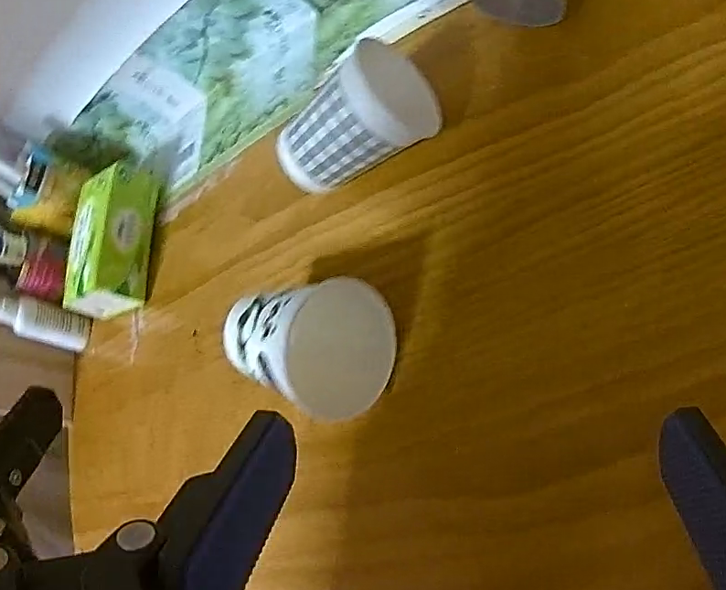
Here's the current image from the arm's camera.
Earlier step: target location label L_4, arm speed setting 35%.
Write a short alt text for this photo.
A robot gripper reaches over a wooden table with paper cups on it and a few packaged items off to one side.
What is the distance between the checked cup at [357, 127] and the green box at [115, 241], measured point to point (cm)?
30.2 centimetres
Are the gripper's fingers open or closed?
The gripper's fingers are wide open.
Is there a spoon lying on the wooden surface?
No, there is no spoon on the wooden surface.
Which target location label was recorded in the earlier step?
L_4
